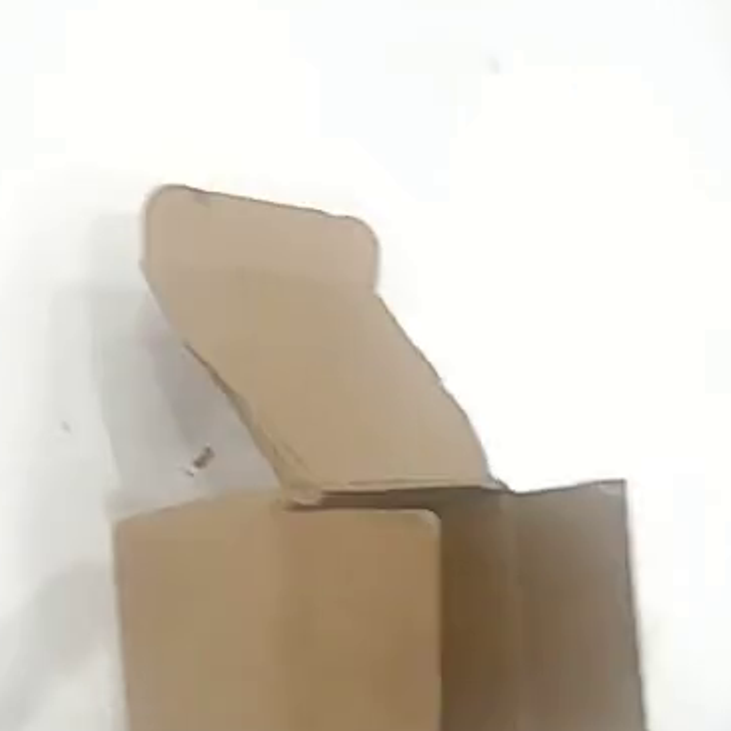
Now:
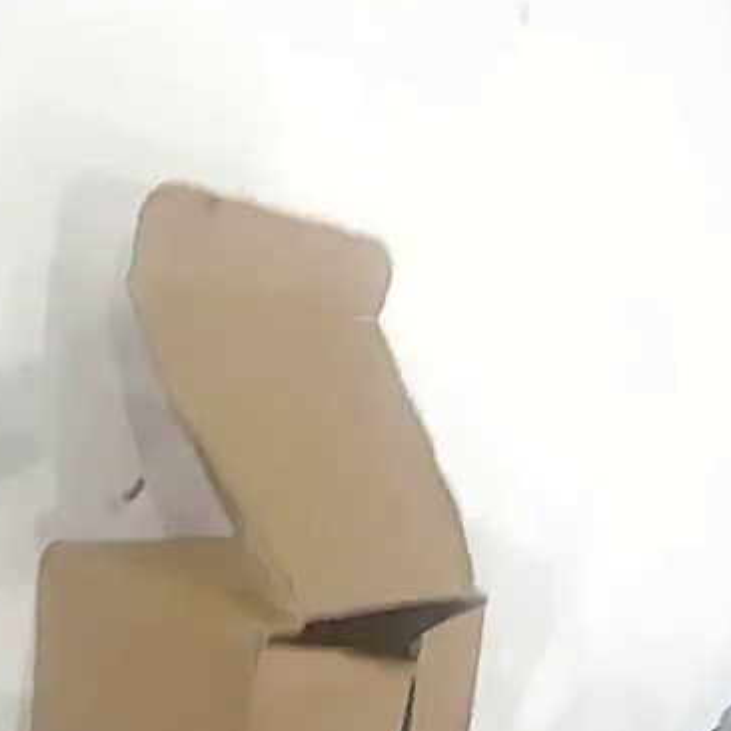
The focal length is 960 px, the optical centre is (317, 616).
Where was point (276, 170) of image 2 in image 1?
[281, 215]
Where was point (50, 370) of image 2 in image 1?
[101, 382]
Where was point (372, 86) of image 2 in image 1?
[357, 145]
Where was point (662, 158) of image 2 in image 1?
[656, 190]
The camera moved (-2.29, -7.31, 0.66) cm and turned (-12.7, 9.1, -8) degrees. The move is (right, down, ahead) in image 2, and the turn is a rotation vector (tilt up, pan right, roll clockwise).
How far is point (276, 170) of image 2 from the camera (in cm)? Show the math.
Match in image 1: (281, 215)
Lens distortion: small
With the camera's turn undone = (281, 215) rotated by (12.7, -9.1, 8) degrees = (192, -87)
Shift in y = -87 - 170 = -257 px
Pixels from centre = -87 - 616 = -703 px
Depth = (focal length × move down - pixels from centre × move ahead) / shift = (960 × (-7.31) - (-703) × 0.66) / (-257) = (-7017.6 - (-463.98)) / (-257) = -6553.62 / (-257) = 25.5 cm
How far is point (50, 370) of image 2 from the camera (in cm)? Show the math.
Match in image 1: (101, 382)
Lens distortion: small
With the camera's turn undone = (101, 382) rotated by (12.7, -9.1, 8) degrees = (-38, 76)
Shift in y = 76 - 370 = -294 px
Pixels from centre = 76 - 616 = -540 px
Depth = (focal length × move down - pixels from centre × move ahead) / shift = (960 × (-7.31) - (-540) × 0.66) / (-294) = (-7017.6 - (-356.4)) / (-294) = -6661.2 / (-294) = 22.7 cm
